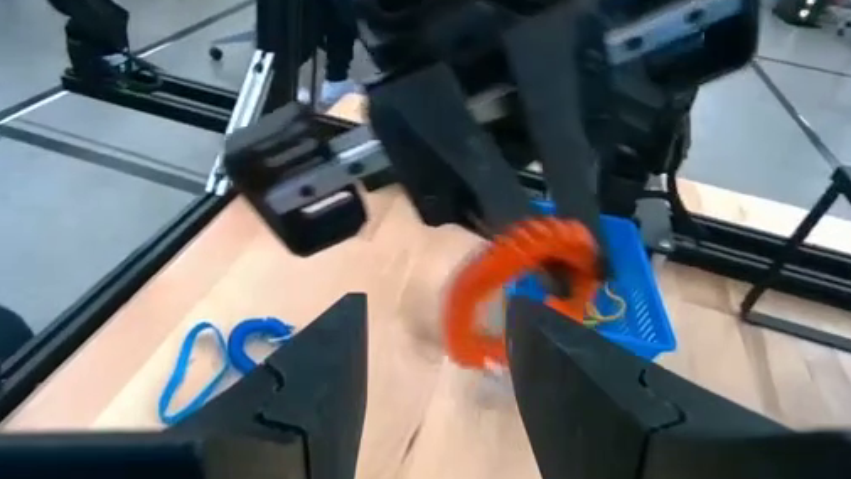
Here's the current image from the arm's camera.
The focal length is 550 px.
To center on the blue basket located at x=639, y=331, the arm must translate right.
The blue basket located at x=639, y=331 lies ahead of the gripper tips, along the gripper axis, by 0.257 m.
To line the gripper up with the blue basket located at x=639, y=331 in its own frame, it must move 0.162 m down.
